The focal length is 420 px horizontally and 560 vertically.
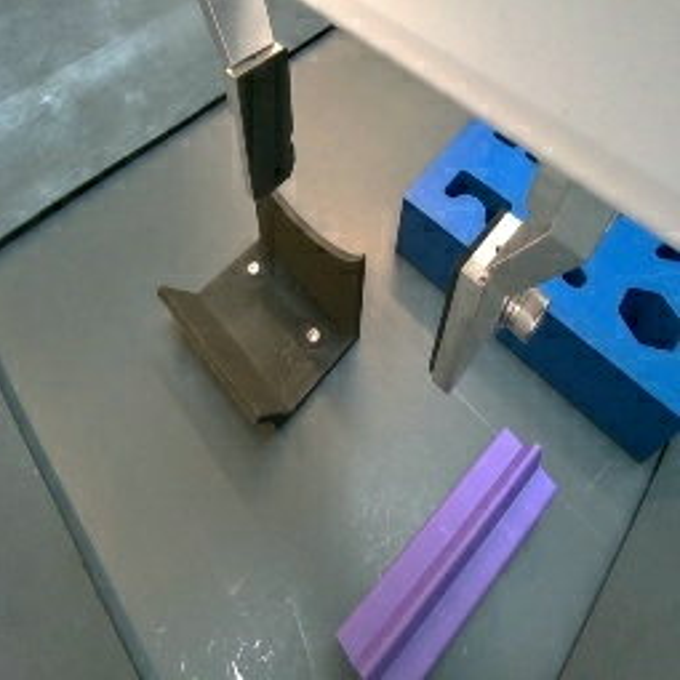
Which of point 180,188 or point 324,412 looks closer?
point 324,412

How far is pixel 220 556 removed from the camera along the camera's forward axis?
270 millimetres

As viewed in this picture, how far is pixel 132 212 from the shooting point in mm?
403

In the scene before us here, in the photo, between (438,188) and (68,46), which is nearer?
(438,188)

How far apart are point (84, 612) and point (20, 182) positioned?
311 mm

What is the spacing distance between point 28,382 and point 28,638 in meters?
0.163

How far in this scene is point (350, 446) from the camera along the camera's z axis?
30.4 centimetres

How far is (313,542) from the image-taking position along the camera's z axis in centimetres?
27.5

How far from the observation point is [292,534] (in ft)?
0.909

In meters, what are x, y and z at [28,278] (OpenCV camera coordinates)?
(-0.281, -0.042, 0.365)

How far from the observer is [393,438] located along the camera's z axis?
308 millimetres

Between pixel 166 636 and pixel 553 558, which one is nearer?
pixel 166 636

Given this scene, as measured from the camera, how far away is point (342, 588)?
26.3cm

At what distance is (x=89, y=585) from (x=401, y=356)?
0.244 m

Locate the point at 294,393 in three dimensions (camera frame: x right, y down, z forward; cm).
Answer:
(-3.4, 3.0, 31.5)

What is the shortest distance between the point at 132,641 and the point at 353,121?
416 mm

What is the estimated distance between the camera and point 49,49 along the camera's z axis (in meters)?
0.391

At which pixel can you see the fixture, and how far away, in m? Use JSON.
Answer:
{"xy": [276, 324], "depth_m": 0.341}
